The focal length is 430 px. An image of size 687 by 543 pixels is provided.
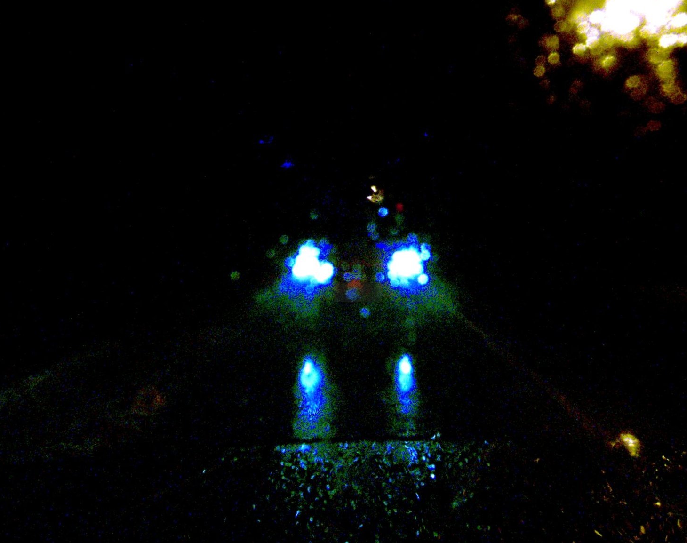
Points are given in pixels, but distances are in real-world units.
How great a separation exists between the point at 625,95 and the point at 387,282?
948 centimetres

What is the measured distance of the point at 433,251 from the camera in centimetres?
2021

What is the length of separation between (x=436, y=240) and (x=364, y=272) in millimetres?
22089

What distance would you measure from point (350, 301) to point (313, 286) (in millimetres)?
598

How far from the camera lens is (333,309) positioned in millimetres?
6309

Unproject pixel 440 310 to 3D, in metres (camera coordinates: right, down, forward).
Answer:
(1.69, 0.68, 7.54)

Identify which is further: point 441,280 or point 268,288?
point 441,280

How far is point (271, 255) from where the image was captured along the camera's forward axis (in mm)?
18451

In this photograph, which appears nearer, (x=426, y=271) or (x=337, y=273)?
(x=337, y=273)

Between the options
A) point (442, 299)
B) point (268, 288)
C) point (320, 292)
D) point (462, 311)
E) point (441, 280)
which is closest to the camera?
point (320, 292)

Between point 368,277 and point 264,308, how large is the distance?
2.89m

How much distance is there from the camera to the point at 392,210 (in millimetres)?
76426

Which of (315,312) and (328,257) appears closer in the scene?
(315,312)

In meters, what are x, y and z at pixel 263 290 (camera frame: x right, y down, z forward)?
(-1.89, 0.44, 10.29)

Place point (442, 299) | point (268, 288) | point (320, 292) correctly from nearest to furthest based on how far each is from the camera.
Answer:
point (320, 292), point (442, 299), point (268, 288)

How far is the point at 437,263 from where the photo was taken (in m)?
15.3

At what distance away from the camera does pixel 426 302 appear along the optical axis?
842 cm

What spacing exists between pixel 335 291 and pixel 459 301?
3.37m

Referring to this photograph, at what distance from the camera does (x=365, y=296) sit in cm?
610

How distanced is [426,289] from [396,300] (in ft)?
12.6

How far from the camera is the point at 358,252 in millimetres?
6819

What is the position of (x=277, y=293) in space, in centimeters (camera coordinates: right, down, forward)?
(-147, 50, 970)

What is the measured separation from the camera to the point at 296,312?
21.9 ft
